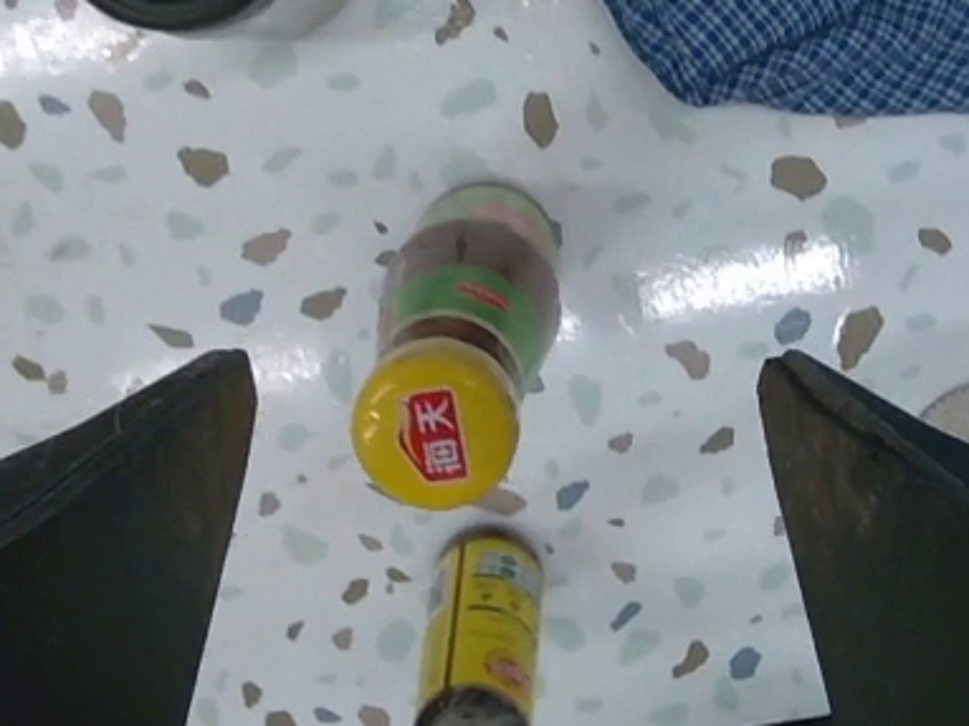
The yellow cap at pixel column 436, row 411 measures 3 cm across.
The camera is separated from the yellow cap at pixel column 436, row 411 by 19 cm.
